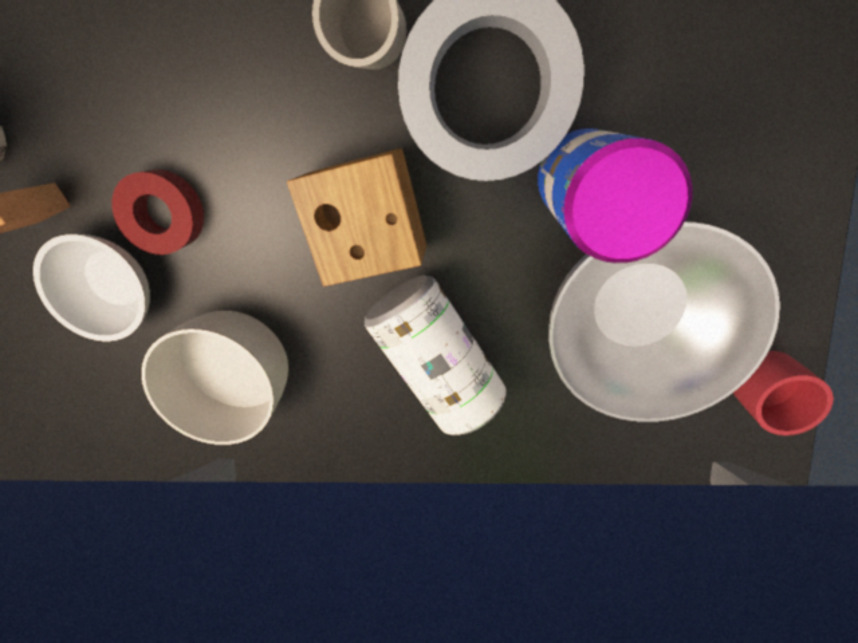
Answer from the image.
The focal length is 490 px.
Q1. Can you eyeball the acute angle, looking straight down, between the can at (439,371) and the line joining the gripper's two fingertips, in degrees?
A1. 57 deg

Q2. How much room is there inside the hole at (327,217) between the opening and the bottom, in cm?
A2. 2.3 cm

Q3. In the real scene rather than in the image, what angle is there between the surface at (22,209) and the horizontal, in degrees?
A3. 89 deg

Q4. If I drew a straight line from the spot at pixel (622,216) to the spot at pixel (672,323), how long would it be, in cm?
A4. 18.7 cm

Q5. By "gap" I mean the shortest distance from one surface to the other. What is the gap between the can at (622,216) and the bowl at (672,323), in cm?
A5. 0.6 cm

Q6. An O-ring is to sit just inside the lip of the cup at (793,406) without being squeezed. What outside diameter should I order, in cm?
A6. 4.8 cm

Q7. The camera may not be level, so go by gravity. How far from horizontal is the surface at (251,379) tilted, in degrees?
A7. 0 deg

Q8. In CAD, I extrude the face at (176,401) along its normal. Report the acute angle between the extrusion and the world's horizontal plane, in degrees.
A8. 3 deg

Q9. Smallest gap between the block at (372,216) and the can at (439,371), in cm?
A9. 1.7 cm

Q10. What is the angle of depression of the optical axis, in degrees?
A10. 66 deg

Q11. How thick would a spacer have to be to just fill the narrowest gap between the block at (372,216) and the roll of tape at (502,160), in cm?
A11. 1.7 cm

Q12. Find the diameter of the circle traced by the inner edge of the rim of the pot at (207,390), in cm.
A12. 10.8 cm

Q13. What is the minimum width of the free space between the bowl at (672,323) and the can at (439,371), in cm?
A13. 4.8 cm

